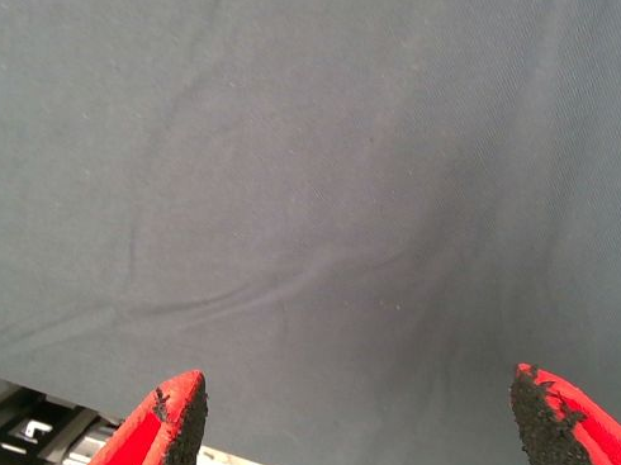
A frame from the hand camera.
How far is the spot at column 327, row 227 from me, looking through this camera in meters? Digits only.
0.232
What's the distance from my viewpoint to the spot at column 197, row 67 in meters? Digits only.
0.213
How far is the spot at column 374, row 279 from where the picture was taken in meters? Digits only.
0.238
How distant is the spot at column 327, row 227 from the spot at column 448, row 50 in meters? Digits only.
0.093
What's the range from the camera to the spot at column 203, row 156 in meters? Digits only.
0.224
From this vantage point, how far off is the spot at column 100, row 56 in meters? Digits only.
0.212
